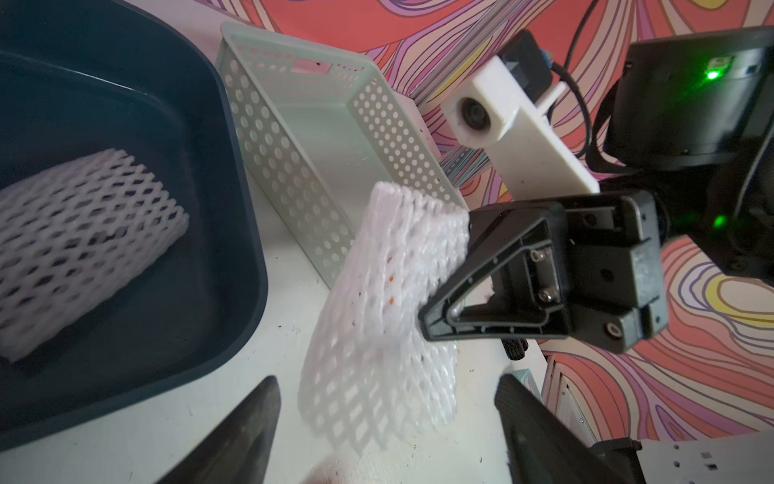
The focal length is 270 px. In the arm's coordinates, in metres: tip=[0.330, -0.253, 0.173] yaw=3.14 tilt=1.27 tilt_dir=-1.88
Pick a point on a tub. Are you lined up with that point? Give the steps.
Tub: at (235, 208)
Going straight down, the gripper lands at: (228, 428)
Gap right in the image ~ -0.054 m (as if seen from straight overhead; perspective puts the point's pixel right of the landing spot)
Gap up in the image ~ 0.119 m
Image right, in the arm's axes = (cos(yaw), sin(yaw)) = (cos(3.14), sin(3.14)) = (-1.000, 0.002)
Image up, in the arm's axes = (-sin(yaw), cos(yaw)) = (-0.002, -1.000)
Move = gap right * image right + gap up * image up = -0.054 * (-1.000, 0.002) + 0.119 * (-0.002, -1.000) = (0.054, -0.119) m
New position = tip + move = (0.330, -0.253) + (0.054, -0.119) = (0.384, -0.372) m
Distance to move = sqrt(0.054**2 + (-0.119)**2) = 0.131 m
Lined up (within 0.02 m)? 0.131 >= 0.02, so no
